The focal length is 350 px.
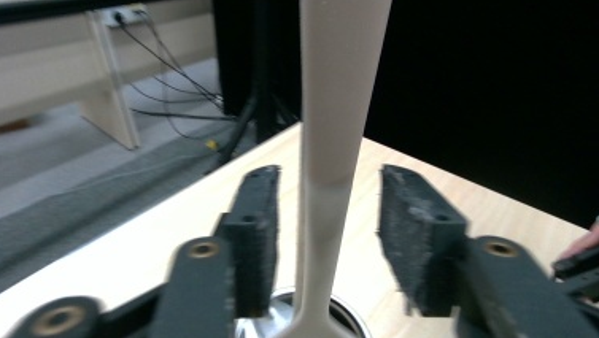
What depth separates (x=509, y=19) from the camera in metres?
0.821

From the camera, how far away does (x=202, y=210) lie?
19.45 inches

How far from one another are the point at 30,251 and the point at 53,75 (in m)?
0.602

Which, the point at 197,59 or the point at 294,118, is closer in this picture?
the point at 294,118

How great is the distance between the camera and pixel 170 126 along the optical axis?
1.755 metres

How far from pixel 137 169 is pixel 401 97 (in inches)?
43.61

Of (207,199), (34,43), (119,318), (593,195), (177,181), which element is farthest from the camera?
(177,181)

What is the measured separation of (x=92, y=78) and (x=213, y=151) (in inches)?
21.88

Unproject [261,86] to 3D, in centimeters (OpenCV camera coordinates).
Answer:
(-15.9, -34.4, 143.9)

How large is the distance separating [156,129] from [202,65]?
0.551 metres

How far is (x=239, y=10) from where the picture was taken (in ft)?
4.746

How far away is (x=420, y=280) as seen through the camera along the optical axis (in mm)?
77

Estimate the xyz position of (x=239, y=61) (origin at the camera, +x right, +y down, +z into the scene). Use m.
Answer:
(-0.278, -0.497, 1.587)

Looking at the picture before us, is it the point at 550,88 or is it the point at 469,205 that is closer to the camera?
the point at 469,205

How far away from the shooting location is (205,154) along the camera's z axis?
5.195ft

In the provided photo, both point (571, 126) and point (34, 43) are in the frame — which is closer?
point (571, 126)

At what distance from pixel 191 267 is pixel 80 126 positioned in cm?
197.0

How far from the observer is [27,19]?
30.00 inches

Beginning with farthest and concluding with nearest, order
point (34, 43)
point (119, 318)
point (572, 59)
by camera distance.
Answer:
1. point (34, 43)
2. point (572, 59)
3. point (119, 318)

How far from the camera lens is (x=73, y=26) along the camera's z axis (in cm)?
118.1

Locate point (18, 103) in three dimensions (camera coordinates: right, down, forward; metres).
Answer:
(-0.948, -0.220, 1.159)

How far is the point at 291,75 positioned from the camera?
4.808ft

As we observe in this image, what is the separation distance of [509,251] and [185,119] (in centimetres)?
187.5
